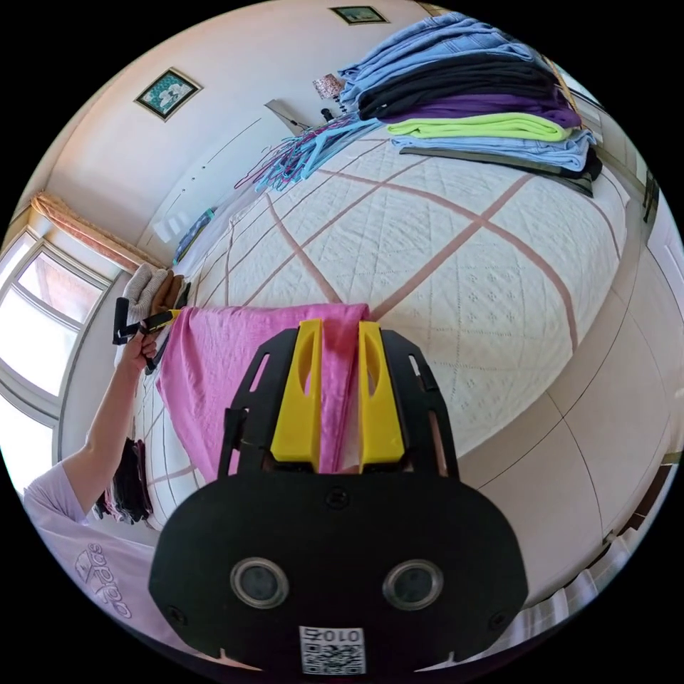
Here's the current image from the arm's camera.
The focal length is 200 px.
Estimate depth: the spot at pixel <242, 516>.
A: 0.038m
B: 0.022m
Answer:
A
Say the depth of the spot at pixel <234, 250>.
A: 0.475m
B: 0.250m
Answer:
A
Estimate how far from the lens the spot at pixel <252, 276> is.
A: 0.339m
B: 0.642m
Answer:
A
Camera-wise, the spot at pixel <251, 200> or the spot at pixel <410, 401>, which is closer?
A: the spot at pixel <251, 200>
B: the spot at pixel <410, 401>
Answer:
B
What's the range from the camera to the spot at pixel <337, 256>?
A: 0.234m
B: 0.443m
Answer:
A
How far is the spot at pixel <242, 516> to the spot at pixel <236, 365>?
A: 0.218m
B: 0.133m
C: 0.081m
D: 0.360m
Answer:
A
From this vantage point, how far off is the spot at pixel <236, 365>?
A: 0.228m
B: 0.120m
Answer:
A
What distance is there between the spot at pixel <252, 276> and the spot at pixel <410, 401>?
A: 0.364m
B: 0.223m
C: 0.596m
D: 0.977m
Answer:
A
